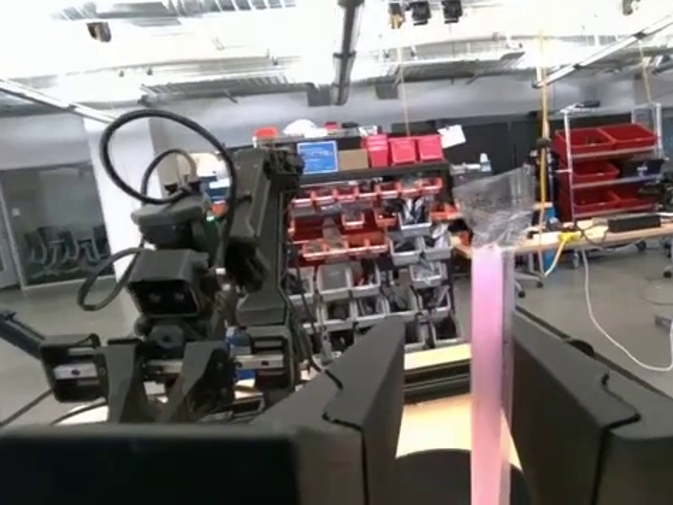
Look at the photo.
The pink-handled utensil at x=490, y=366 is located 17 mm from the end effector's fingertips.
